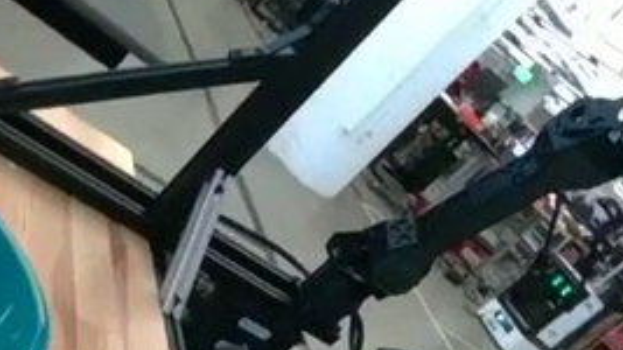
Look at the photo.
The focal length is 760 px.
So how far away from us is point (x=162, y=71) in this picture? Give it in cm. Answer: I'd say 68.0 cm.
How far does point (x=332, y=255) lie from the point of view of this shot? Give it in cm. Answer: Maybe 87.6 cm.
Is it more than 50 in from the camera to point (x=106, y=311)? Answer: no
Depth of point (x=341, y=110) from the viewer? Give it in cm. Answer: Around 421.1 cm.
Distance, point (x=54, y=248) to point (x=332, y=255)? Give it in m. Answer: roughly 0.357 m
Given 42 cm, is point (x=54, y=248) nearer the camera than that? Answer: no
